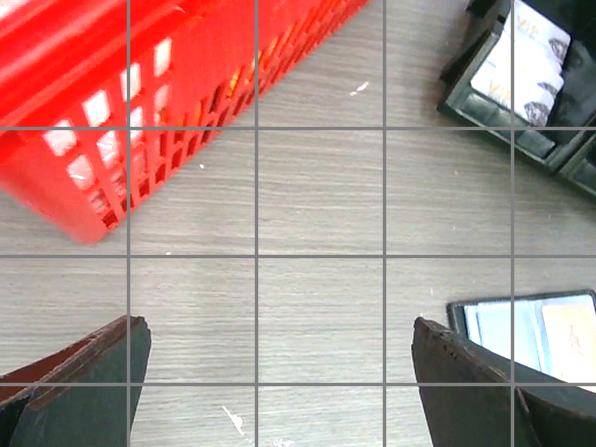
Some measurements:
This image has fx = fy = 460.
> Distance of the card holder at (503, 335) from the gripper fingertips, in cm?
About 28.6 centimeters straight-line.
